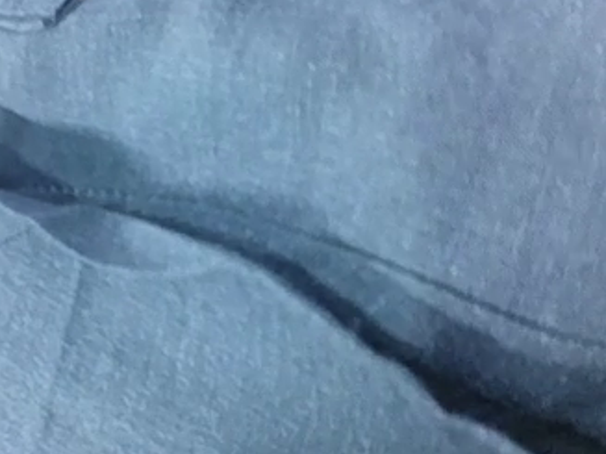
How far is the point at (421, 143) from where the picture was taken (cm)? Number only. 8.9
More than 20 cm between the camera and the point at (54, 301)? no
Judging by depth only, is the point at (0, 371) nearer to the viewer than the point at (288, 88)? no
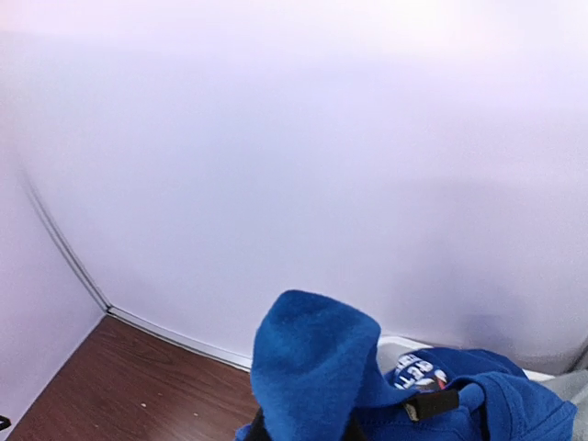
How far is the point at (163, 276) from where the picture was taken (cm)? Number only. 56.8
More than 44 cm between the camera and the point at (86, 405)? yes
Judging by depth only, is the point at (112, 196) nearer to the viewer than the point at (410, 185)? no
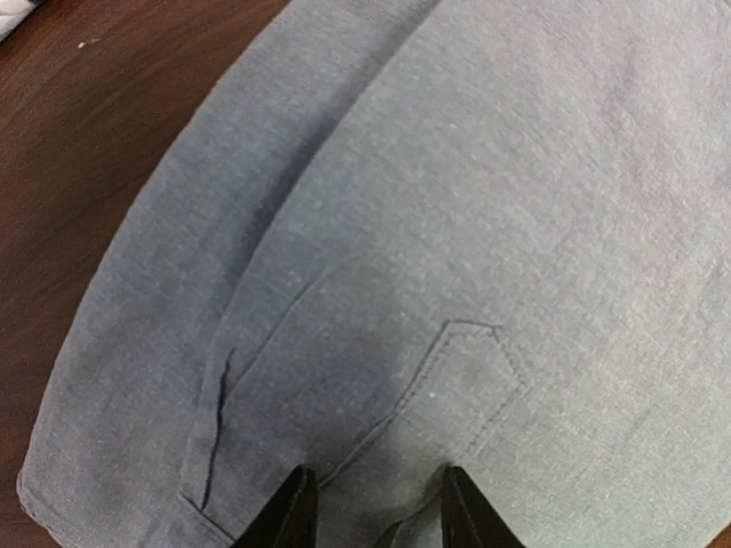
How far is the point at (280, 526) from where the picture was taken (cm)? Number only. 6.3
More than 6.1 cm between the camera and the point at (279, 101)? yes
